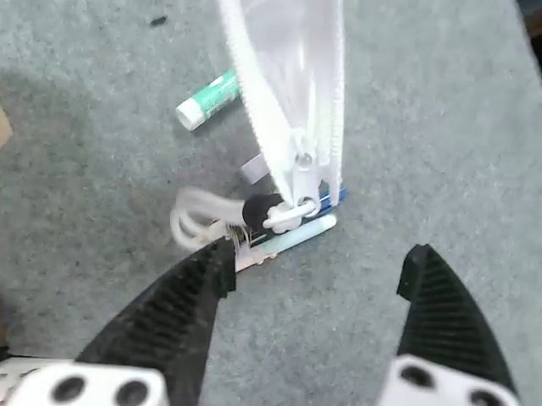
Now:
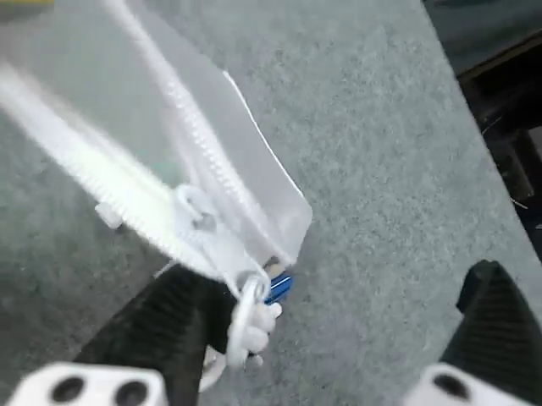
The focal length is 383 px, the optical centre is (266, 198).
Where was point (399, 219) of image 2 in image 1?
[452, 154]
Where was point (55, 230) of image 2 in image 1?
[139, 126]
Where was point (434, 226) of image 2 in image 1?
[485, 164]
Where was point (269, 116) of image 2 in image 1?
hidden
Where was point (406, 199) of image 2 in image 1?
[460, 135]
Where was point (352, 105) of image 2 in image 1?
[416, 36]
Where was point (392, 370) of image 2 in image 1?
hidden
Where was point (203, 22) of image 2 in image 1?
out of view
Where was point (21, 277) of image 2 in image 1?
[110, 165]
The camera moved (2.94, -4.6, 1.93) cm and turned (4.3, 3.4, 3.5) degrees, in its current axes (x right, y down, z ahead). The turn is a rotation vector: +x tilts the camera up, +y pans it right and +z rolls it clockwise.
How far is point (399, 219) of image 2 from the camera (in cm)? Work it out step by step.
Same point in image 1: (452, 154)
Lens distortion: small
With the camera's turn undone = (452, 154) rotated by (-4.3, -3.4, -3.5) degrees = (422, 173)
Parallax in y = 173 - 219 = -46 px
Pixels from centre = 173 - 198 = -25 px
Depth = (focal length · move down - pixels from centre · move ahead) / parallax = (383 · (-4.6) - (-25) · 1.93) / (-46) = (-1761.8 - (-48.25)) / (-46) = -1713.55 / (-46) = 37.3 cm
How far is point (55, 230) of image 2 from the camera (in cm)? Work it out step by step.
Same point in image 1: (139, 126)
Lens distortion: small
With the camera's turn undone = (139, 126) rotated by (-4.3, -3.4, -3.5) degrees = (111, 163)
Parallax in y = 163 - 230 = -67 px
Pixels from centre = 163 - 198 = -35 px
Depth = (focal length · move down - pixels from centre · move ahead) / parallax = (383 · (-4.6) - (-35) · 1.93) / (-67) = (-1761.8 - (-67.55)) / (-67) = -1694.25 / (-67) = 25.3 cm
